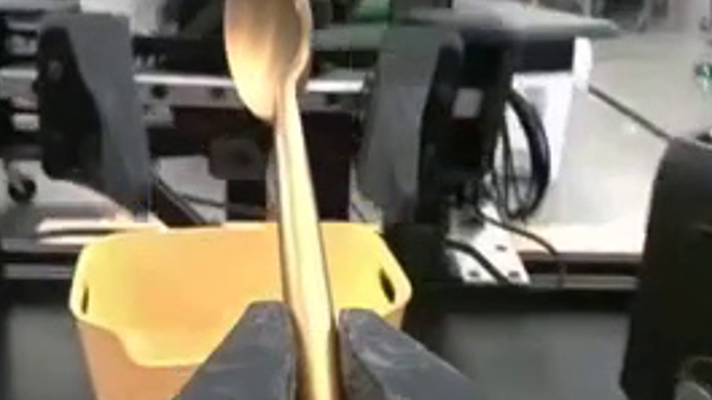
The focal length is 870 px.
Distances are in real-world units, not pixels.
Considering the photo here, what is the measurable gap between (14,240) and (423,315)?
370 millimetres

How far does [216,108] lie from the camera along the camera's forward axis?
31.9cm

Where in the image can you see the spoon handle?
(288,167)

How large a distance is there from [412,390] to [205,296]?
0.548 metres

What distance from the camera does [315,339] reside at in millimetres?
105

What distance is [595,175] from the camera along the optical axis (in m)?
3.728

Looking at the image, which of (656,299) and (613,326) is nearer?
(656,299)

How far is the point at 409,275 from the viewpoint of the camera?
707mm

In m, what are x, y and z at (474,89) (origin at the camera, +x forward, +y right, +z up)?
(0.328, 0.042, 0.040)

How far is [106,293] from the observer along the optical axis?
57.7 centimetres

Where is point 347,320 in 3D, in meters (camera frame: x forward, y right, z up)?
(0.101, -0.001, -0.014)

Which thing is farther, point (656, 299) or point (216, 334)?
point (216, 334)

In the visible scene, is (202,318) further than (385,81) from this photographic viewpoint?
Yes

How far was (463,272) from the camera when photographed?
70.8cm

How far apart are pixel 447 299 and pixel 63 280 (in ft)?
1.020

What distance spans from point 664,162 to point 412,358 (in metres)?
0.440

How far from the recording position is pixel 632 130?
14.281ft

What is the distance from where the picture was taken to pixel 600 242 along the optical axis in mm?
760
